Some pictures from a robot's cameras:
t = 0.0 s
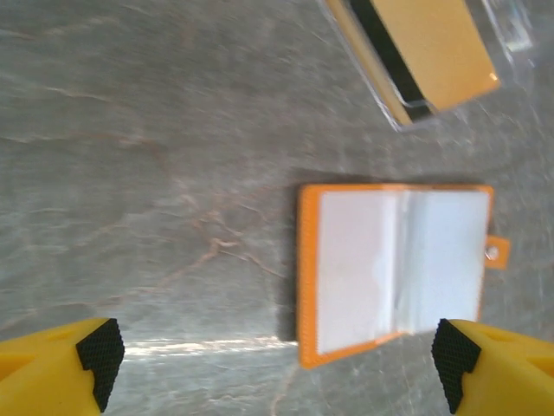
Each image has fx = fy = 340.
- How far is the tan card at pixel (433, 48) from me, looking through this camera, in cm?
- 17.3 cm
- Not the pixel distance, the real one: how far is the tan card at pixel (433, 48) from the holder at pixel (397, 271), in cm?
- 13.0 cm
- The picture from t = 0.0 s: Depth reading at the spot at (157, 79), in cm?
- 16.3 cm
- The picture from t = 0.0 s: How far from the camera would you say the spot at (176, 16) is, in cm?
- 16.3 cm
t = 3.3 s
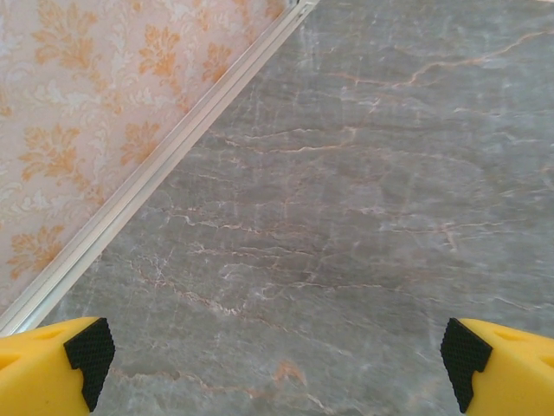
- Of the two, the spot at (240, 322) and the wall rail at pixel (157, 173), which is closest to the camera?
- The spot at (240, 322)
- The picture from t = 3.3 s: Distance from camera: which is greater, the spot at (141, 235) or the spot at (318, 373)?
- The spot at (141, 235)
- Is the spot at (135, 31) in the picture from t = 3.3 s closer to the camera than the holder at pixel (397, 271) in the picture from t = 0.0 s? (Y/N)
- N
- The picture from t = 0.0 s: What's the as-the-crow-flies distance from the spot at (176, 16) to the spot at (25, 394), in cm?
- 16.3 cm
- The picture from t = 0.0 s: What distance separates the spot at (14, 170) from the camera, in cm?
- 14.7 cm
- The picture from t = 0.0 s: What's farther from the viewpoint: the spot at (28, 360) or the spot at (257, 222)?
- The spot at (257, 222)
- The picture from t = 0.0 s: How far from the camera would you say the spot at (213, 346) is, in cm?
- 18.9 cm
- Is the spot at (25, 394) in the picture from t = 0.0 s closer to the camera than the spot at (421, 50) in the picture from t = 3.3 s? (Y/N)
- Y
